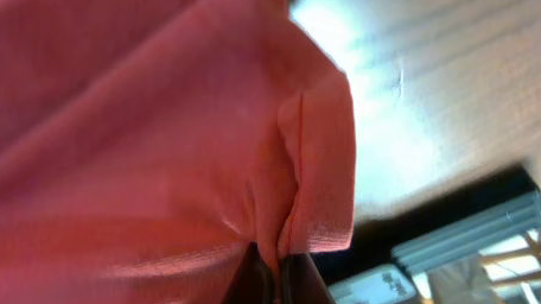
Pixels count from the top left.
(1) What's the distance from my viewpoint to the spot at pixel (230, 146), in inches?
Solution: 6.8 in
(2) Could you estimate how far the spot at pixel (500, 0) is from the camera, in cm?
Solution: 15.3 cm
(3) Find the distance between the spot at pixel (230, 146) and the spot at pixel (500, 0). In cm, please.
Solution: 12.9 cm
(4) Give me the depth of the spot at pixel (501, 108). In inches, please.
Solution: 8.0 in
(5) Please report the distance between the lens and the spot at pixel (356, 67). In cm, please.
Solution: 16.8 cm
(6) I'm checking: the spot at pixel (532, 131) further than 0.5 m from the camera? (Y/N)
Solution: N
